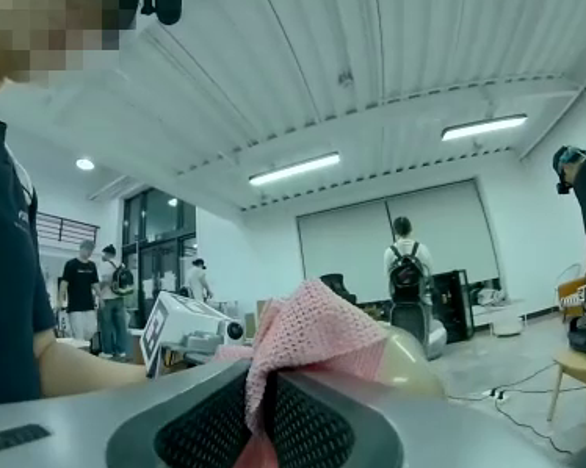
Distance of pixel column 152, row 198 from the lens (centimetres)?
Roughly 633.4 cm.

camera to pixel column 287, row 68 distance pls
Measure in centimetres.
Roughly 183.0 cm.

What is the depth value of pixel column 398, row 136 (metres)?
Roughly 3.035 m.

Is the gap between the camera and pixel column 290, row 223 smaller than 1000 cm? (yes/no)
Yes.

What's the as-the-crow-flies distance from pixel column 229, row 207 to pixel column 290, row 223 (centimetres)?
Roughly 124.4 cm.

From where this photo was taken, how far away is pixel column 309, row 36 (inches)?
Roughly 61.4 in.

